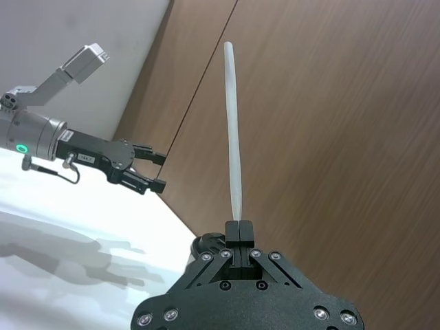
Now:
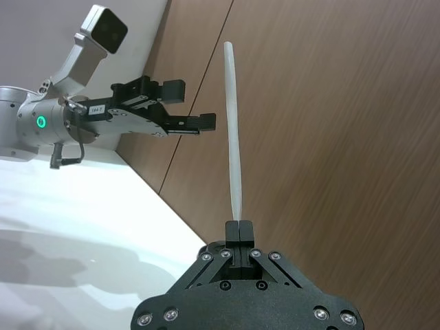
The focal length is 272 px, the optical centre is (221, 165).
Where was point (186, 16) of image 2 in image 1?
[189, 14]
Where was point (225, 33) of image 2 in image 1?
[226, 34]
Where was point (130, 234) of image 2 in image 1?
[124, 225]
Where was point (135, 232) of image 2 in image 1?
[129, 223]
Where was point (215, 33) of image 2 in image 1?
[217, 32]
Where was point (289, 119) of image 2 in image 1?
[286, 119]
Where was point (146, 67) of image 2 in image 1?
[146, 61]
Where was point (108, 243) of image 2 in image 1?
[103, 231]
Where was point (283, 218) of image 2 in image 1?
[276, 215]
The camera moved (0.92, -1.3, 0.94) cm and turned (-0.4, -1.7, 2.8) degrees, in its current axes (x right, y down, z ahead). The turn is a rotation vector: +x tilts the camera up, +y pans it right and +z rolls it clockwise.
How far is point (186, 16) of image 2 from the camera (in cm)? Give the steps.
In image 1: (189, 14)
Lens distortion: small
With the camera's turn undone = (189, 14) rotated by (0.4, 1.7, -2.8) degrees = (190, 14)
Disparity in x = 190 - 186 = 4 px, too small to triangulate
Depth by eye ~ 81.6 cm
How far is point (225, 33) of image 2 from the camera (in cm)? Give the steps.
In image 1: (226, 34)
Lens distortion: small
With the camera's turn undone = (226, 34) rotated by (0.4, 1.7, -2.8) degrees = (228, 31)
Disparity in x = 228 - 225 = 3 px, too small to triangulate
Depth by eye ~ 68.3 cm
